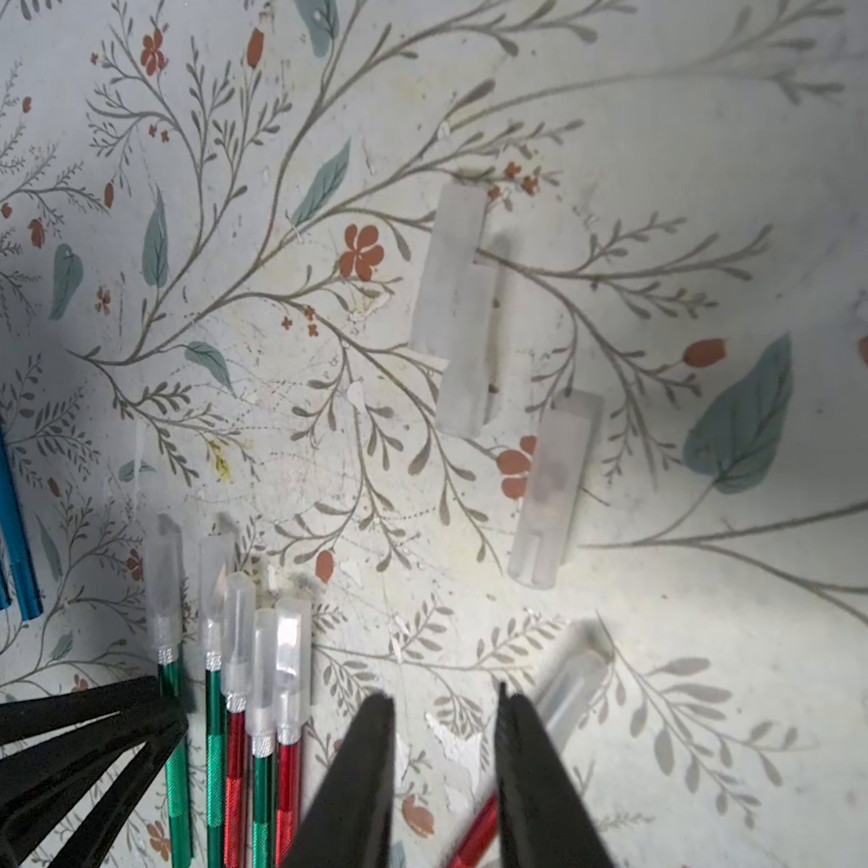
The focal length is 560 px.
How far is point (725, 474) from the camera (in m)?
0.12
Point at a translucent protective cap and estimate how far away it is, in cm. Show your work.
Pixel: (162, 549)
Edges: (160, 514), (166, 649)
Size in the image = √((166 − 160)² + (649 − 514)²) = 135 px
True size ≈ 5.3 cm
Depth = focal length × true size / size in the image = 560 × 5.3 / 135 = 22.0 cm
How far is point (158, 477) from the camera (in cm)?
21.9
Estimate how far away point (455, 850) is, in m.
0.17
